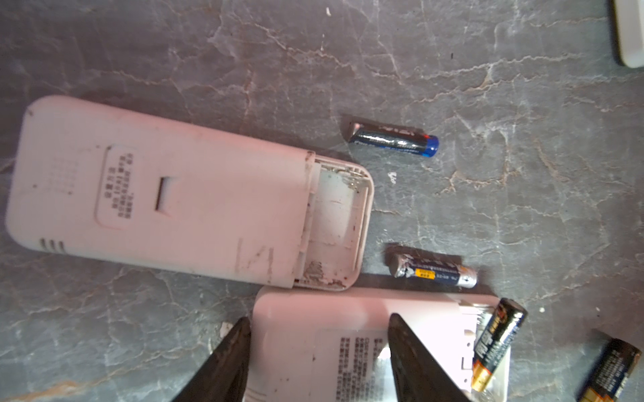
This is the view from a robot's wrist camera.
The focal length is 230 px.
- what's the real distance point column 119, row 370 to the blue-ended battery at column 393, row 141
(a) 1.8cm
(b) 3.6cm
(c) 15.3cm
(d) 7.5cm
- c
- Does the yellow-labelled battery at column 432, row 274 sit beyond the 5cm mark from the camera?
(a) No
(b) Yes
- b
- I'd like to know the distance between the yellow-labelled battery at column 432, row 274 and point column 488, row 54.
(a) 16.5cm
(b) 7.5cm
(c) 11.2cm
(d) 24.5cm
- c
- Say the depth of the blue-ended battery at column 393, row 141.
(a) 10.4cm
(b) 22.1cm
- a
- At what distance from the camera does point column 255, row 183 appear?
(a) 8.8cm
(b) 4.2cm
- a
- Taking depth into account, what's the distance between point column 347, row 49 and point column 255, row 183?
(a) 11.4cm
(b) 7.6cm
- b
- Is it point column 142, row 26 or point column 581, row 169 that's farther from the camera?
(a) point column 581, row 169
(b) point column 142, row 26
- a
